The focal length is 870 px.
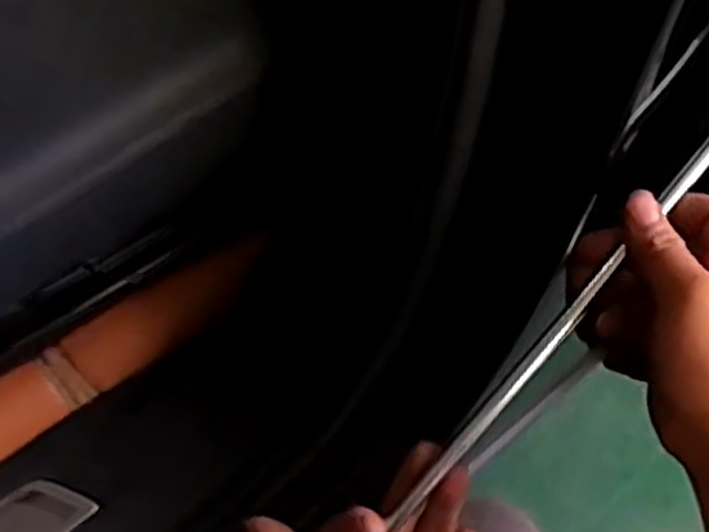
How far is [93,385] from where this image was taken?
1.946 ft

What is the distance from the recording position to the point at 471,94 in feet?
1.392

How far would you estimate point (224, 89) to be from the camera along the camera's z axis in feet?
1.707

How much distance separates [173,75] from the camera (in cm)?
49.9

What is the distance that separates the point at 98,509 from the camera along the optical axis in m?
0.559

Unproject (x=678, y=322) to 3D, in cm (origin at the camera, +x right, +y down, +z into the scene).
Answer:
(15.0, 2.6, 38.1)

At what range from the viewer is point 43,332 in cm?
57.8

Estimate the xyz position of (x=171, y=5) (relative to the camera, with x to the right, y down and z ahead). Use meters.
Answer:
(-0.085, -0.130, 0.485)

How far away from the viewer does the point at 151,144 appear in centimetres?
50.8

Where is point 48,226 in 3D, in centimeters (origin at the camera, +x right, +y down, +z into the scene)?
(-15.0, -1.9, 50.6)

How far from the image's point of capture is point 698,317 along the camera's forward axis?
373 mm

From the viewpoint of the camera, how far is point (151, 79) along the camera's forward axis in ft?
1.618
